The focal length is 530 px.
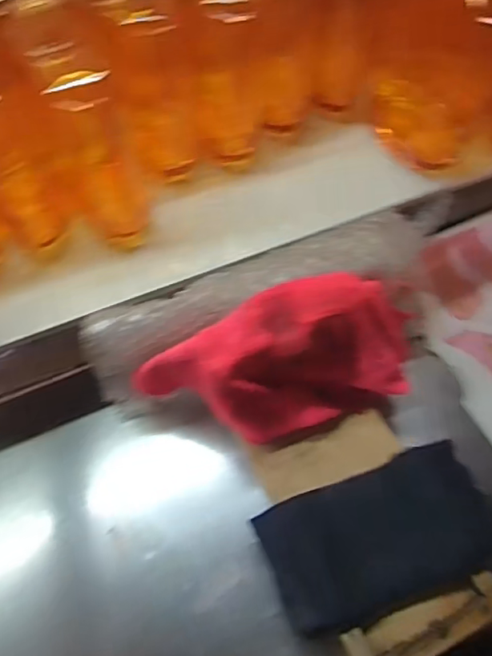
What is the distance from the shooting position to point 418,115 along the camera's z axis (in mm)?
464

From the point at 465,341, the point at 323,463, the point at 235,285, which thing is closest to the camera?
the point at 235,285

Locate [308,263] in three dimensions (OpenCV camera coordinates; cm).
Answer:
(5.1, -5.2, 42.8)

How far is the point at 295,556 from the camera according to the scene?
413 mm

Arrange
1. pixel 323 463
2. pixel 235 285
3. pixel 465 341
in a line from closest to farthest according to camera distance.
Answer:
pixel 235 285 → pixel 323 463 → pixel 465 341

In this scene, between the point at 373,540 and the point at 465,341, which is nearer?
the point at 373,540

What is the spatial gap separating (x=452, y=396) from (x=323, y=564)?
0.202m

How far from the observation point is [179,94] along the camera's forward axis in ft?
1.395

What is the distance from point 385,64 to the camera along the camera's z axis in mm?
474

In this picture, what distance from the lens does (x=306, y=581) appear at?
40.4cm

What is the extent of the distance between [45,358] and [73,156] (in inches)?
7.50

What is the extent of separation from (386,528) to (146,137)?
37.2 cm

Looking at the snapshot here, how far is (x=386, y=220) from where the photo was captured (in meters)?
0.454

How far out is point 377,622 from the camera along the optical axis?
0.413 metres

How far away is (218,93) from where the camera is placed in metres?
0.446

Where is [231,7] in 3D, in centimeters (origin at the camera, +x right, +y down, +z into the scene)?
(-1.0, -22.3, 36.1)

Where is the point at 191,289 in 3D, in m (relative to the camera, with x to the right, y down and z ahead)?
(-0.043, -0.030, 0.415)

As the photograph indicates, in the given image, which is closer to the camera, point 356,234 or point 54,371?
point 356,234

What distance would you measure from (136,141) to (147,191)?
4.3 cm

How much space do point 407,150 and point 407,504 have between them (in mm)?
308

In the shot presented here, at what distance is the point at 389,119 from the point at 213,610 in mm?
447

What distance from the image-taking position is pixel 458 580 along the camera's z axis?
41.5cm
